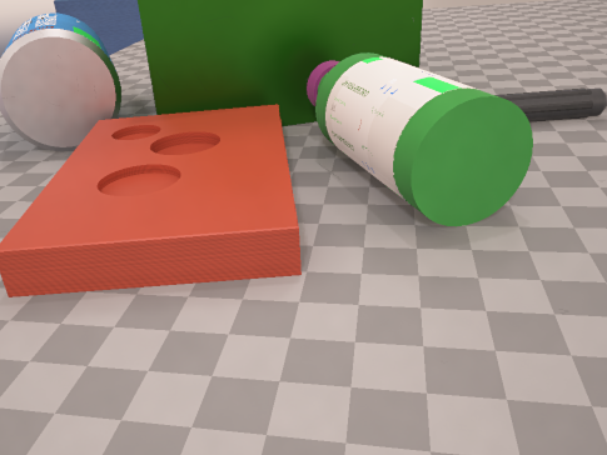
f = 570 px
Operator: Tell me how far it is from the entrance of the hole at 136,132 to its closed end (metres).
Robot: 0.005 m
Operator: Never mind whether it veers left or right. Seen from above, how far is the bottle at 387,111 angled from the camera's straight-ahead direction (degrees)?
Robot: 18°
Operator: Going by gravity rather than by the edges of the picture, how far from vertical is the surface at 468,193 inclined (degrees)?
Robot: 0°
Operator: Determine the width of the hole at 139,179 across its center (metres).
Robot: 0.038 m
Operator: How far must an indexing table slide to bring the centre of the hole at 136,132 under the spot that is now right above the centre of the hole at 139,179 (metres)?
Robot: 0.076 m
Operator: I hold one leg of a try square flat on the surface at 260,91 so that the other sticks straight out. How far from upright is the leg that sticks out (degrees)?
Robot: 90°
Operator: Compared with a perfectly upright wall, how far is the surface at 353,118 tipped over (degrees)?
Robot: 17°
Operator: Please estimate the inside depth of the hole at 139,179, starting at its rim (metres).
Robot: 0.004 m
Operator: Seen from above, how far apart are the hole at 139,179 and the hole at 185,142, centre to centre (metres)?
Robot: 0.050 m
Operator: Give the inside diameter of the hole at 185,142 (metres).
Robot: 0.037 m
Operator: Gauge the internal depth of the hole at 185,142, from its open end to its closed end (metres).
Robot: 0.006 m
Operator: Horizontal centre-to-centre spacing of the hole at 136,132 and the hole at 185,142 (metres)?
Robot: 0.041 m
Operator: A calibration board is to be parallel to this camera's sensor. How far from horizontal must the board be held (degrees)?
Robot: 63°
